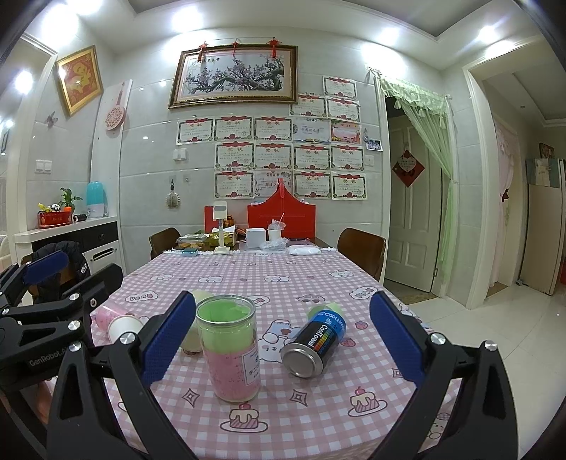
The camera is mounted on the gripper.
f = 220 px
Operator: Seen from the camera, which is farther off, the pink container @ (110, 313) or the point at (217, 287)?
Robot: the point at (217, 287)
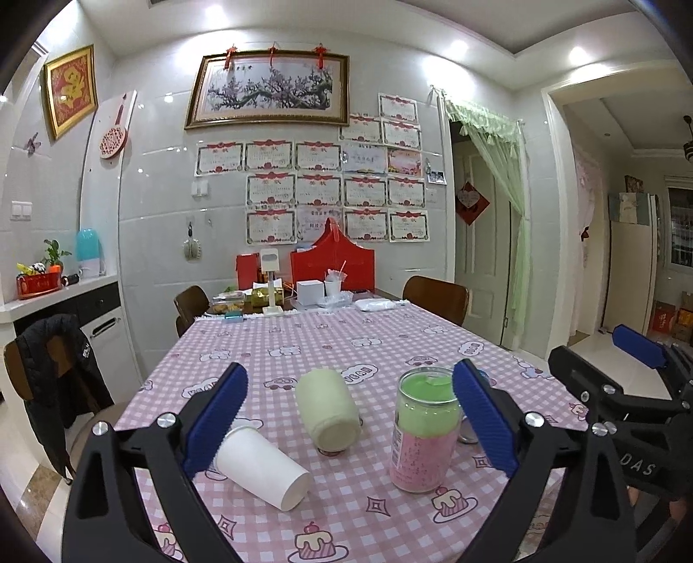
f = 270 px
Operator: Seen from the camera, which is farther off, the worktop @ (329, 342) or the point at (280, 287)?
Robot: the point at (280, 287)
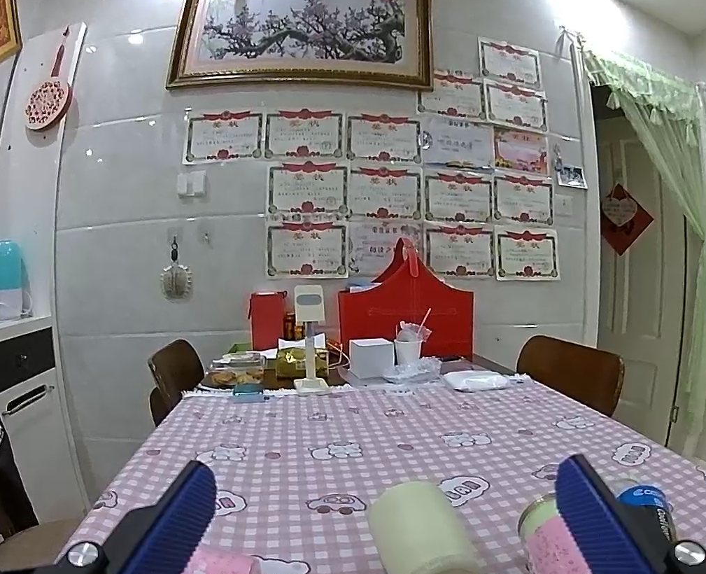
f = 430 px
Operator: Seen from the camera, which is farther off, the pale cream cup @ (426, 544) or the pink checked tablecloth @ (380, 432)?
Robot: the pink checked tablecloth
